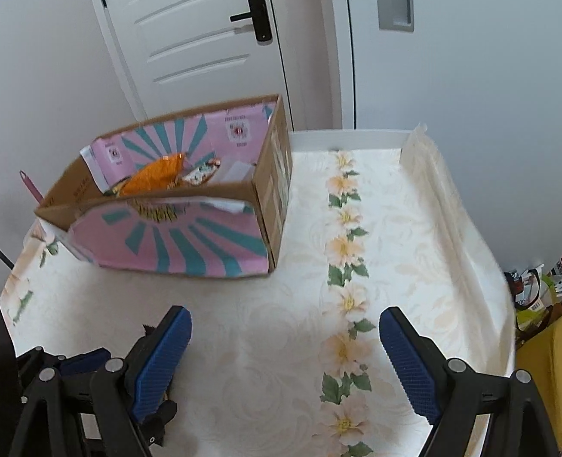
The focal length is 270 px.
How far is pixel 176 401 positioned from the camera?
167mm

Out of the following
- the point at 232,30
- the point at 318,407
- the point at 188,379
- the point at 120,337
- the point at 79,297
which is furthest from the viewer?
the point at 232,30

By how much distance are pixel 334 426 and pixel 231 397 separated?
80 millimetres

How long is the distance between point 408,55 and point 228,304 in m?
0.357

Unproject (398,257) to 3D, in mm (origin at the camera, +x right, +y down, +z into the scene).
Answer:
(109, 26, 228)

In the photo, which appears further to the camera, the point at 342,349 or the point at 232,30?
the point at 232,30

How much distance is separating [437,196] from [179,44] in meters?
1.192

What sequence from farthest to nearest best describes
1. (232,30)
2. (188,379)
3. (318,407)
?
(232,30) → (188,379) → (318,407)

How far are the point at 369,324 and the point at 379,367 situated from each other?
0.037m

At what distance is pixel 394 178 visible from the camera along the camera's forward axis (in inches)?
11.95

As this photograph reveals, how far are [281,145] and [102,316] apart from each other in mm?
268

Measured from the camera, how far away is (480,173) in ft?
1.190

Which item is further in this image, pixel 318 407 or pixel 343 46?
pixel 343 46

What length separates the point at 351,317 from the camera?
0.651 feet

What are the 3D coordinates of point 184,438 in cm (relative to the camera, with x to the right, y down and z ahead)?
(-7.5, 15.9, 14.5)

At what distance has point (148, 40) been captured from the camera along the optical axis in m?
0.869

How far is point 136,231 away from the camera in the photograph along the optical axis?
0.217 metres

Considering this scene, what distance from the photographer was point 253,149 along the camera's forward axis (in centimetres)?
32.7

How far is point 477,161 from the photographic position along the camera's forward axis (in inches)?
13.66

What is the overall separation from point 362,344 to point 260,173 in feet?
0.486

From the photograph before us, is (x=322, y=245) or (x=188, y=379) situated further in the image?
(x=322, y=245)

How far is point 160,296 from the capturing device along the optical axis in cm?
24.0

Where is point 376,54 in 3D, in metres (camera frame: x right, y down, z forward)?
(0.118, -0.220, 0.264)
